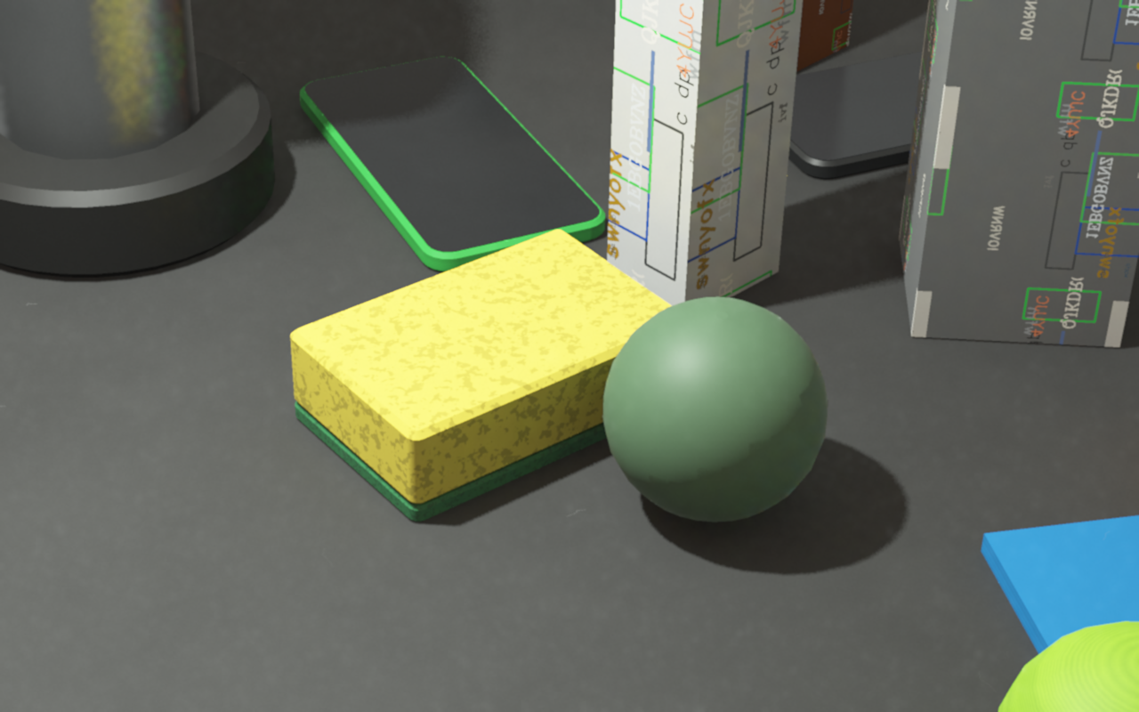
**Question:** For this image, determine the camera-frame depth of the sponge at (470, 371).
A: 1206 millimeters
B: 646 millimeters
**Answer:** B

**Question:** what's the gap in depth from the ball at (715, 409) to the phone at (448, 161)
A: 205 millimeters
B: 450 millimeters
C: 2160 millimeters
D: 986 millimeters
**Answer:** A

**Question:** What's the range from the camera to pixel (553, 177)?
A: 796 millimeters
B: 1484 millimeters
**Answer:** A

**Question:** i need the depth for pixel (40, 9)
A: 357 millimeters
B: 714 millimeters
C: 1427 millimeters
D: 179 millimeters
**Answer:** B

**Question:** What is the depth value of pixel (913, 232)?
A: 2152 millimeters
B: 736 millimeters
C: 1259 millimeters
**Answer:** B

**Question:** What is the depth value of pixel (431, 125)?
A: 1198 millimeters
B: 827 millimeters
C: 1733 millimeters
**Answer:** B

